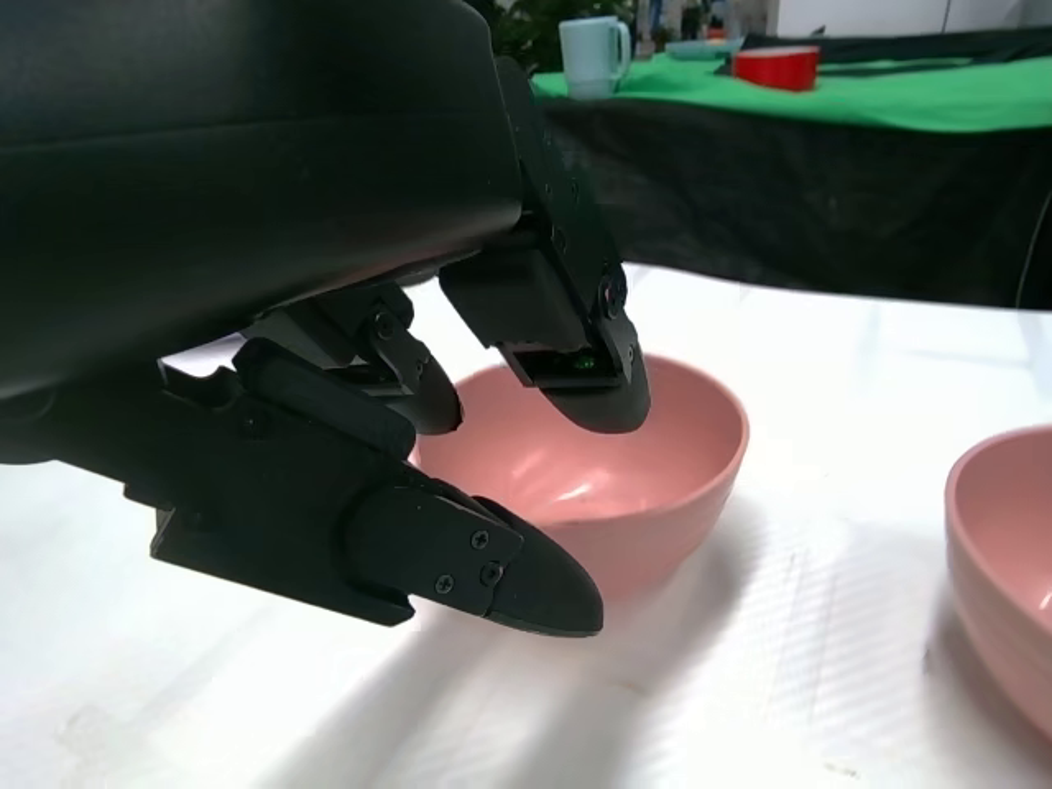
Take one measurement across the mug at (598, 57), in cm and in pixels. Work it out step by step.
True size ~ 8.7 cm
Opposite edges: (562, 61), (632, 54)
Apparent size = sqrt((632 - 562)**2 + (61 - 54)**2) = 70 px
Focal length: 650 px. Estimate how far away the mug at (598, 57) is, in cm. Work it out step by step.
Distance from the camera = focal length * true size / apparent size = 650 * 8.7 / 70 = 80.8 cm
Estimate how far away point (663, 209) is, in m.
0.785
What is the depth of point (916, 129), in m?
0.640
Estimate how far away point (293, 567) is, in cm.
9.0
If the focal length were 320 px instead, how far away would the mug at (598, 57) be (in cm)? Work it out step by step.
Distance from the camera = focal length * true size / apparent size = 320 * 8.7 / 70 = 39.8 cm
